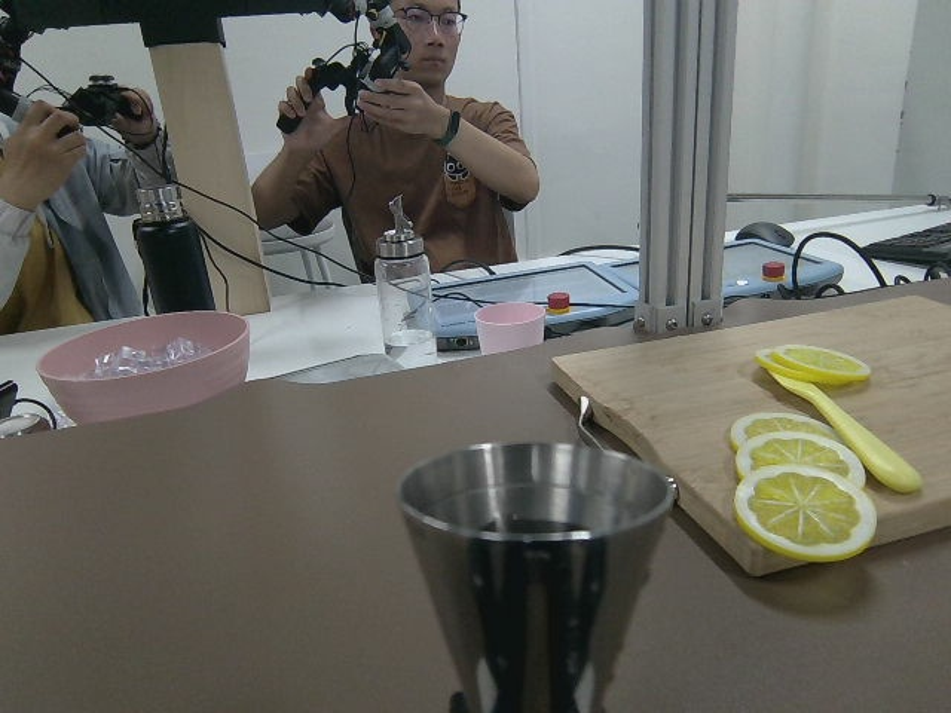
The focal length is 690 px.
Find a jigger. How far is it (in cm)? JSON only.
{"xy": [535, 581], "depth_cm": 13.4}
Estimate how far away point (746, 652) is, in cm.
26.2
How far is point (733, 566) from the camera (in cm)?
30.7
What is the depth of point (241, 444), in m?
0.451
